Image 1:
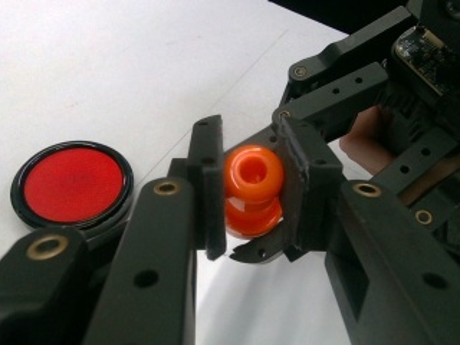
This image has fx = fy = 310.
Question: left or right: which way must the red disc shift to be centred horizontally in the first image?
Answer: right

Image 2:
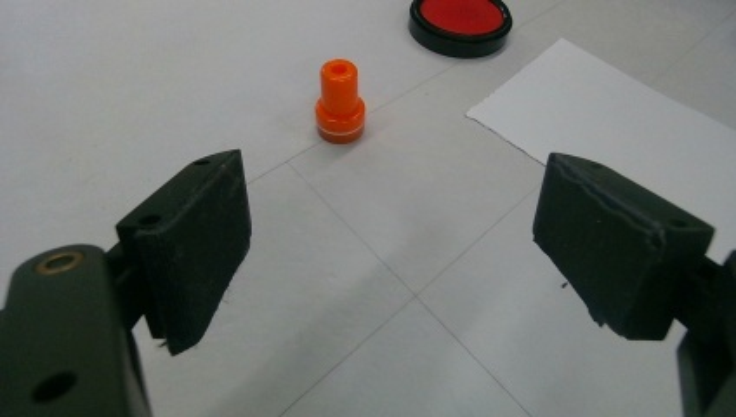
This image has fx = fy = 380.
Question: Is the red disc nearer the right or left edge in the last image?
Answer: right

